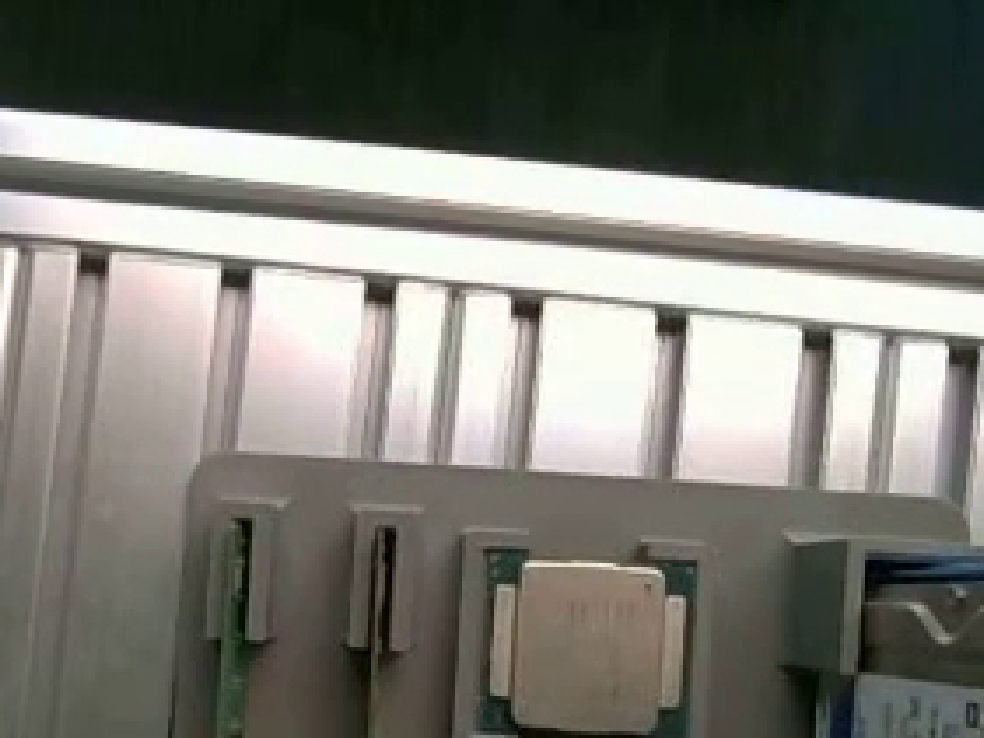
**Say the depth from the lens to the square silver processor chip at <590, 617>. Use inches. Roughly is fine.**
about 14 inches

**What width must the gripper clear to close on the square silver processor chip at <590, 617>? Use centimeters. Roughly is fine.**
about 4 centimeters

